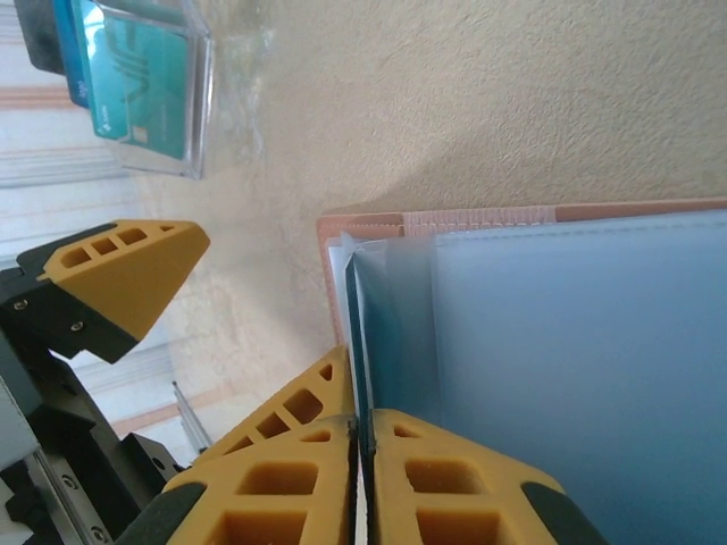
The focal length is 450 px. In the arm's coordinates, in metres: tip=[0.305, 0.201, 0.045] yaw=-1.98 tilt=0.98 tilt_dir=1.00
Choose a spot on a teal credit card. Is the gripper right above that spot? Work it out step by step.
Teal credit card: pixel (134, 59)
Spot straight below the gripper: (470, 384)
Gap right in the picture ≈ -0.230 m
Gap up in the picture ≈ 0.094 m
Picture right, in the arm's axes = (cos(yaw), sin(yaw)) = (cos(-1.98), sin(-1.98)) = (-0.398, -0.917)
Picture up, in the arm's axes = (-sin(yaw), cos(yaw)) = (0.917, -0.398)
Move = gap right × picture right + gap up × picture up = -0.230 × (-0.398, -0.917) + 0.094 × (0.917, -0.398) = (0.178, 0.173) m
Goal = tip + move = (0.305, 0.201) + (0.178, 0.173) = (0.483, 0.374) m
Length of the move = √(0.178² + 0.173²) = 0.248 m
Lined up (within 0.02 m)? 0.248 ≥ 0.02, so no
